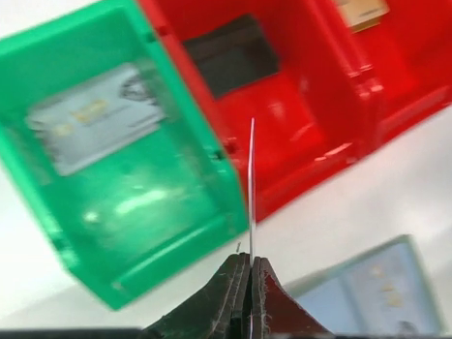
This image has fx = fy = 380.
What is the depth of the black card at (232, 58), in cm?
32.7
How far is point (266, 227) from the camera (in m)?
0.336
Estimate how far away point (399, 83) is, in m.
0.376
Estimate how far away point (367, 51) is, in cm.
36.8
